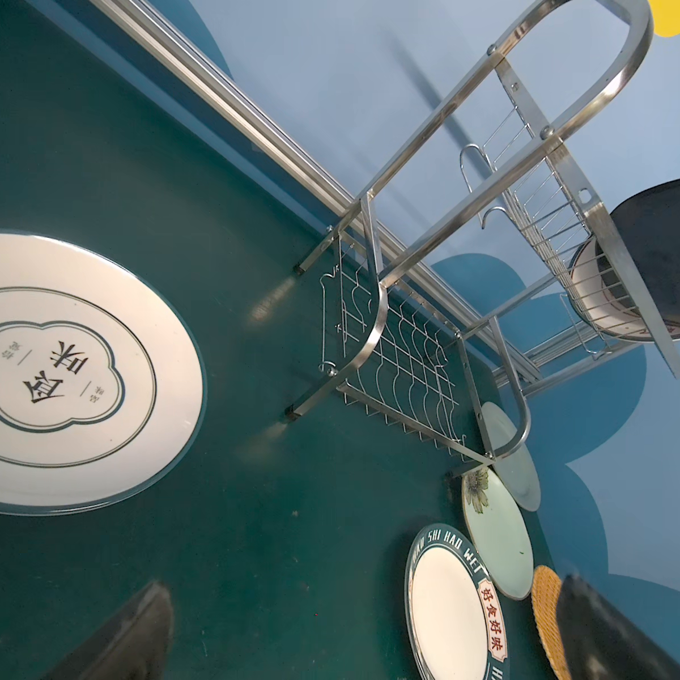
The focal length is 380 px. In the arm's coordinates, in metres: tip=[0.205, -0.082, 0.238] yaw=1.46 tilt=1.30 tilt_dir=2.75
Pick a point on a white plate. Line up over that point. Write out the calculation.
White plate: at (17, 372)
Spot straight below the gripper: (80, 662)
Error right in the picture ≈ -0.100 m
Error up in the picture ≈ 0.140 m
Picture right, in the arm's axes = (cos(yaw), sin(yaw)) = (cos(1.46), sin(1.46)) = (0.111, 0.994)
Picture up, in the arm's axes = (-sin(yaw), cos(yaw)) = (-0.994, 0.111)
Move = error right * picture right + error up * picture up = -0.100 * (0.111, 0.994) + 0.140 * (-0.994, 0.111) = (-0.150, -0.084) m
Target = tip + move = (0.205, -0.082) + (-0.150, -0.084) = (0.055, -0.166) m
Length of the move = sqrt((-0.150)^2 + (-0.084)^2) = 0.172 m
Lined up before the move (within 0.02 m)? 0.172 >= 0.02, so no
